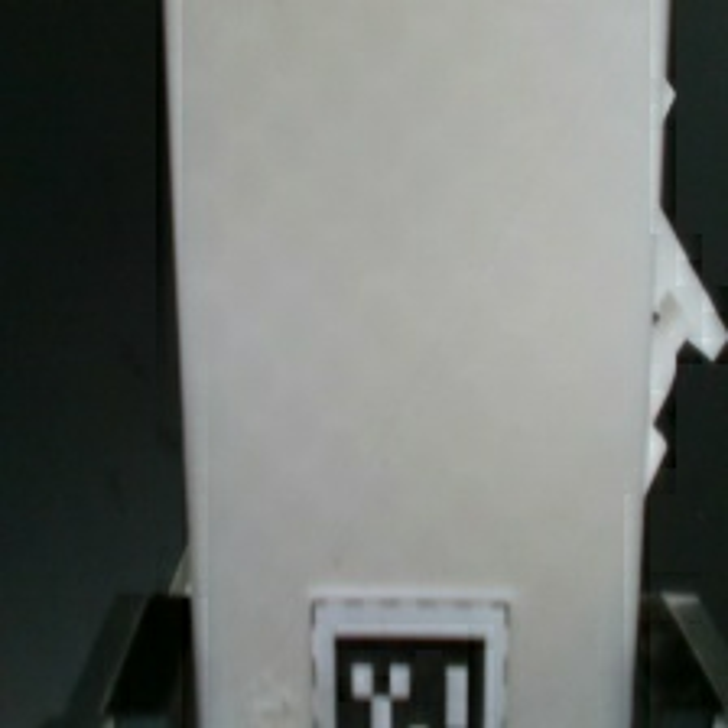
Operator: Less than 0.2 m between the lens and the surface at (703, 463)?
[A] No
[B] Yes
Robot: A
Operator: How far is the surface at (167, 459) from where the picture was taken?
[A] 0.25 m
[B] 0.06 m
[C] 0.03 m
[D] 0.12 m
Robot: A
Operator: I want to know how far the surface at (167, 459) is from the surface at (63, 498).
[A] 0.03 m
[B] 0.02 m
[C] 0.09 m
[D] 0.05 m
Robot: D
Operator: Say the depth of the surface at (89, 287).
[A] 0.11 m
[B] 1.09 m
[C] 0.24 m
[D] 0.51 m
Robot: C
Operator: quick q: the surface at (63, 411) under 0.43 m from the cam?
[A] No
[B] Yes
Robot: B
Operator: How much distance separates the camera from the surface at (63, 498)?
[A] 0.60 m
[B] 0.25 m
[C] 0.39 m
[D] 0.93 m
Robot: B
Operator: I'd like the distance from the camera to the surface at (167, 307).
[A] 0.11 m
[B] 0.24 m
Robot: B
Operator: Camera distance of the surface at (160, 521)?
[A] 0.12 m
[B] 0.03 m
[C] 0.06 m
[D] 0.26 m
Robot: D
